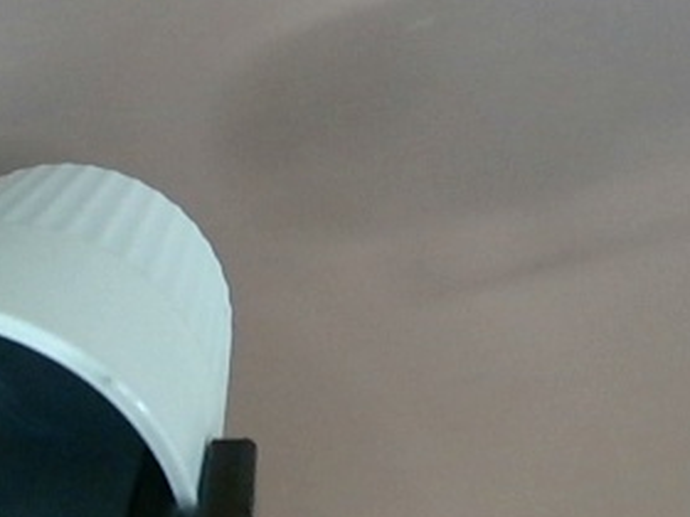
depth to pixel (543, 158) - 33 centimetres.
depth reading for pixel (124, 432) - 23 centimetres.
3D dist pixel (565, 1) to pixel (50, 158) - 18 centimetres.
